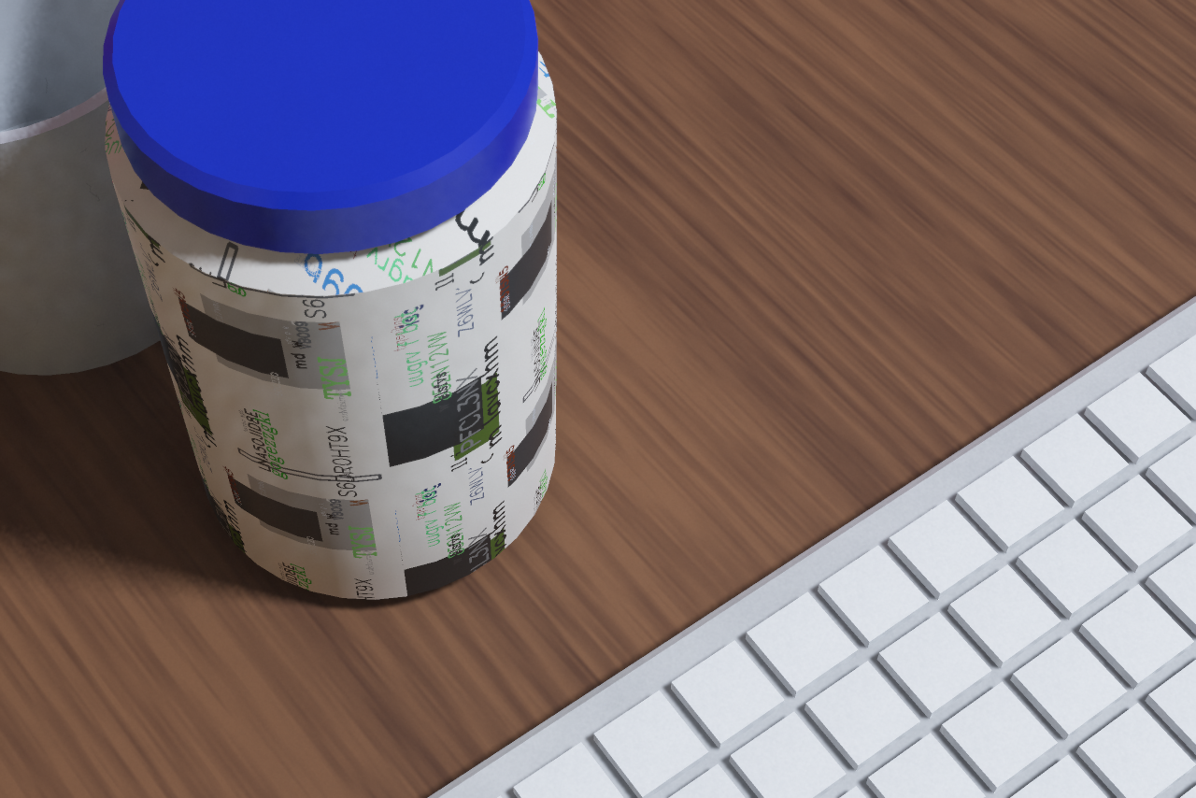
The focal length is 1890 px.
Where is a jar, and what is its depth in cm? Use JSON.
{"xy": [348, 271], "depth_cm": 30.7}
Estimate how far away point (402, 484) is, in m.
0.360
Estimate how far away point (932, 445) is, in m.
0.427
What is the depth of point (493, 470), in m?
0.374
